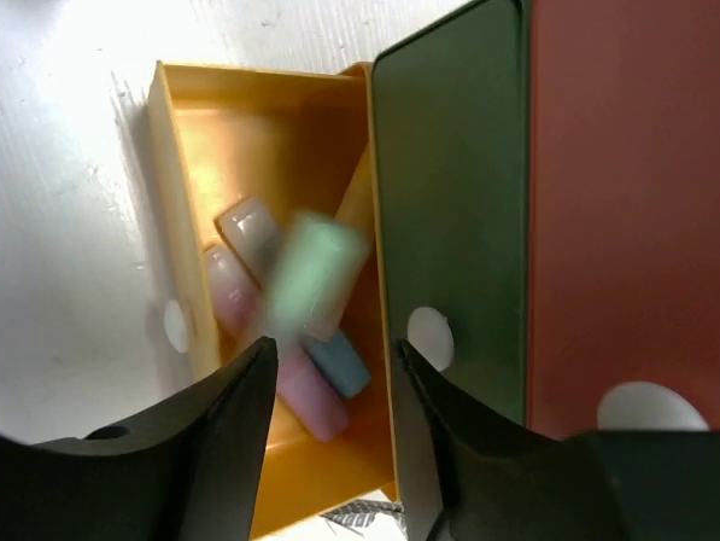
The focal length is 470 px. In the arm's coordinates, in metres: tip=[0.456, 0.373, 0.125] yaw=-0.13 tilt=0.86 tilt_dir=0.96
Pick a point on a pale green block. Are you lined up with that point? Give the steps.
Pale green block: at (314, 275)
Spot straight below the gripper: (245, 303)
Gap right in the image ≈ 0.023 m
Gap up in the image ≈ 0.016 m
Image right, in the arm's axes = (cos(yaw), sin(yaw)) = (cos(-0.13), sin(-0.13)) = (0.992, -0.130)
Image up, in the arm's axes = (-sin(yaw), cos(yaw)) = (0.130, 0.992)
Move = gap right · image right + gap up · image up = 0.023 · (0.992, -0.130) + 0.016 · (0.130, 0.992) = (0.025, 0.013) m
New position = tip + move = (0.456, 0.373) + (0.025, 0.013) = (0.481, 0.386) m
Length of the move = √(0.025² + 0.013²) = 0.028 m
Lined up (within 0.02 m)? 0.028 ≥ 0.02, so no
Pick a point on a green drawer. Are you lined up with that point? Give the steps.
Green drawer: at (449, 181)
Spot straight below the gripper: (245, 303)
Gap right in the image ≈ 0.031 m
Gap up in the image ≈ 0.053 m
Image right, in the arm's axes = (cos(yaw), sin(yaw)) = (cos(-0.13), sin(-0.13)) = (0.992, -0.130)
Image up, in the arm's axes = (-sin(yaw), cos(yaw)) = (0.130, 0.992)
Move = gap right · image right + gap up · image up = 0.031 · (0.992, -0.130) + 0.053 · (0.130, 0.992) = (0.038, 0.049) m
New position = tip + move = (0.456, 0.373) + (0.038, 0.049) = (0.494, 0.422) m
Length of the move = √(0.038² + 0.049²) = 0.062 m
Lined up (within 0.02 m)? 0.062 ≥ 0.02, so no
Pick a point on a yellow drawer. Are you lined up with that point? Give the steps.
Yellow drawer: at (181, 193)
Spot straight below the gripper: (245, 303)
Gap right in the image ≈ -0.037 m
Gap up in the image ≈ 0.050 m
Image right, in the arm's axes = (cos(yaw), sin(yaw)) = (cos(-0.13), sin(-0.13)) = (0.992, -0.130)
Image up, in the arm's axes = (-sin(yaw), cos(yaw)) = (0.130, 0.992)
Move = gap right · image right + gap up · image up = -0.037 · (0.992, -0.130) + 0.050 · (0.130, 0.992) = (-0.030, 0.054) m
New position = tip + move = (0.456, 0.373) + (-0.030, 0.054) = (0.426, 0.427) m
Length of the move = √((-0.030)² + 0.054²) = 0.062 m
Lined up (within 0.02 m)? 0.062 ≥ 0.02, so no
